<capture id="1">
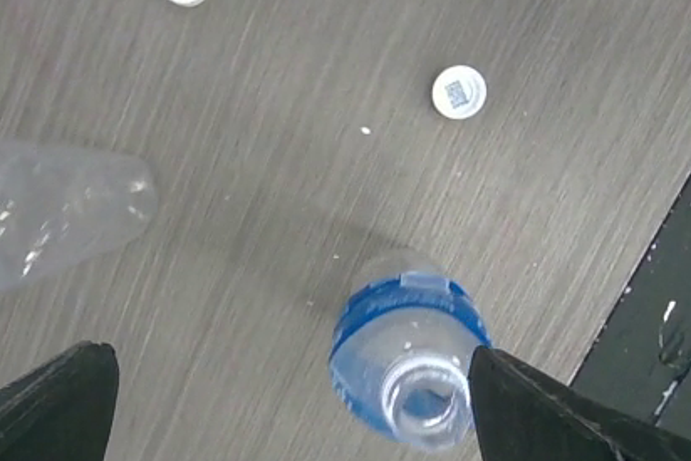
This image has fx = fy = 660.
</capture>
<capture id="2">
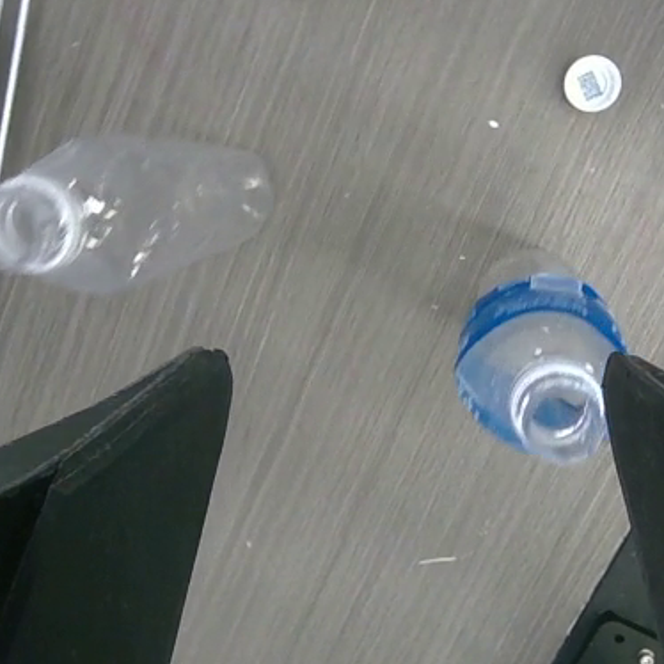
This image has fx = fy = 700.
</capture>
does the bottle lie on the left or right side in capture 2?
left

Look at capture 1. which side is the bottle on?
left

